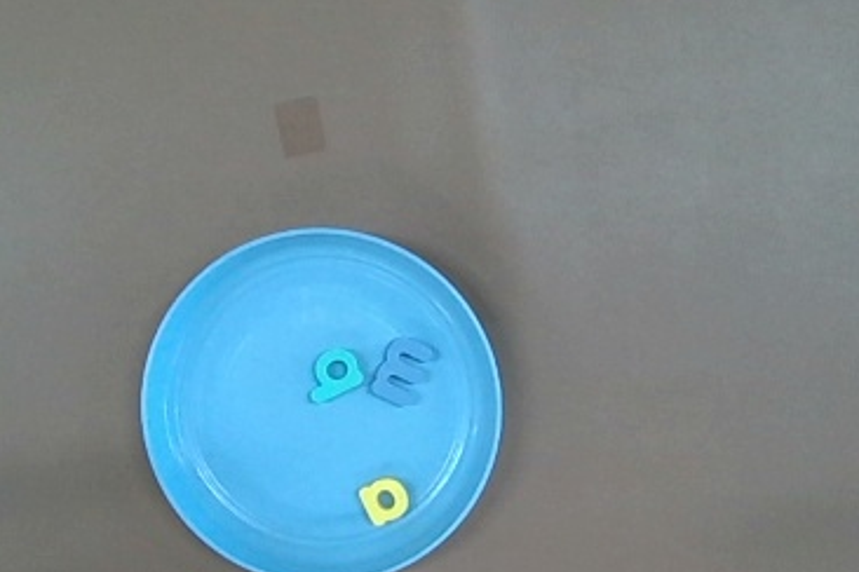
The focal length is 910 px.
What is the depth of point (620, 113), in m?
0.498
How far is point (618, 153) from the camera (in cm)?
50.1
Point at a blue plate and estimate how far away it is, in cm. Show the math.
Position in the image: (275, 472)
Opposite edges: (141, 407), (501, 407)
Apparent span = 501 - 141 = 360 px
True span ≈ 19.8 cm
Distance from the camera = focal length · true span / apparent span = 910 · 19.8 / 360 = 50.0 cm
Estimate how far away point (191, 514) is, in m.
0.512
